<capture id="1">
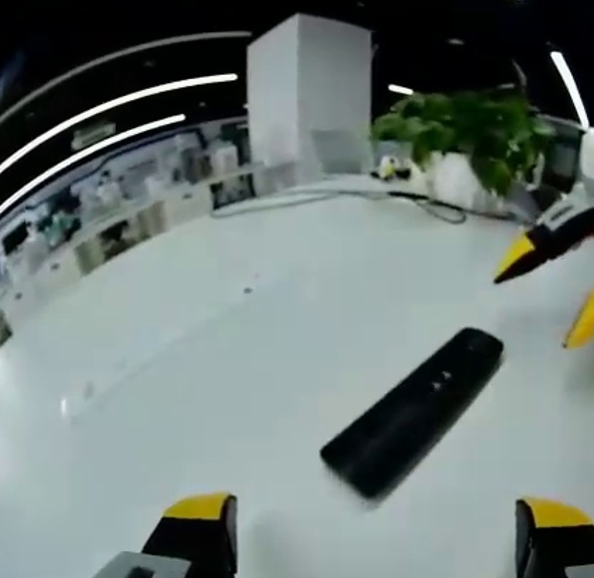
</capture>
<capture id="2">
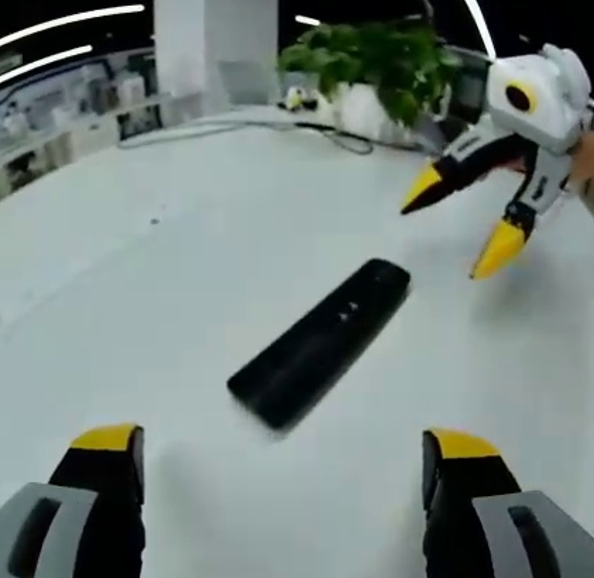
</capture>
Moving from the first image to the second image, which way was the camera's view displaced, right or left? right
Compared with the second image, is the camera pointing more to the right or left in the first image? left
